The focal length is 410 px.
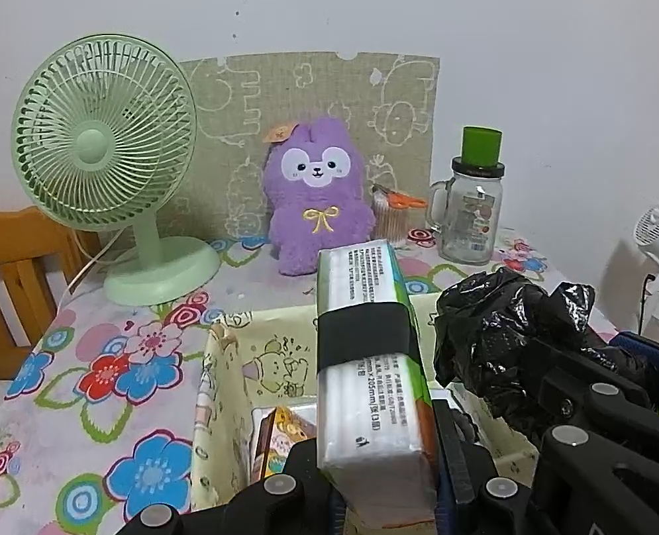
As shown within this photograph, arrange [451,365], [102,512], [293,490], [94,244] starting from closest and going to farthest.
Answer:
1. [293,490]
2. [451,365]
3. [102,512]
4. [94,244]

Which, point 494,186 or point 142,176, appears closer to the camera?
point 142,176

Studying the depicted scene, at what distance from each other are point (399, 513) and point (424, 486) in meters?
0.015

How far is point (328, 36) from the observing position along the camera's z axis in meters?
0.521

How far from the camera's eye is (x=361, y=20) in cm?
51.2

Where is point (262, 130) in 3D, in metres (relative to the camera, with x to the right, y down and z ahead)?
(-0.102, -0.203, 0.576)

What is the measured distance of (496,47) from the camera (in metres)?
0.537

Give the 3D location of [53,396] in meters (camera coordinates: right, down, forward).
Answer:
(-0.285, 0.119, 0.329)

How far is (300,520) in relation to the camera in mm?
68

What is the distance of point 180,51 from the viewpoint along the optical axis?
0.506m

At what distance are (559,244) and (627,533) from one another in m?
0.791

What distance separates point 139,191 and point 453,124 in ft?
1.517

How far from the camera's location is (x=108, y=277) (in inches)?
19.82

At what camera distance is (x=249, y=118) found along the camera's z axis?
56.6cm

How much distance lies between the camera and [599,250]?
28.38 inches

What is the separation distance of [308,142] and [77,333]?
38.6 cm

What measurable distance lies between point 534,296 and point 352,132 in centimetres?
51.5

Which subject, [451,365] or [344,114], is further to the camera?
[344,114]

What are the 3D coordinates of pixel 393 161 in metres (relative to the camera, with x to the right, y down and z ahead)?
(0.096, -0.166, 0.616)

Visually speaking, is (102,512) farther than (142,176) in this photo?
No

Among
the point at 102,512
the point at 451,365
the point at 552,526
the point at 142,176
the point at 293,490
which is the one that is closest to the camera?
the point at 552,526

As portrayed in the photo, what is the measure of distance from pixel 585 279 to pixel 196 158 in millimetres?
789

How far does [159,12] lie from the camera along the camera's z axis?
0.472 meters
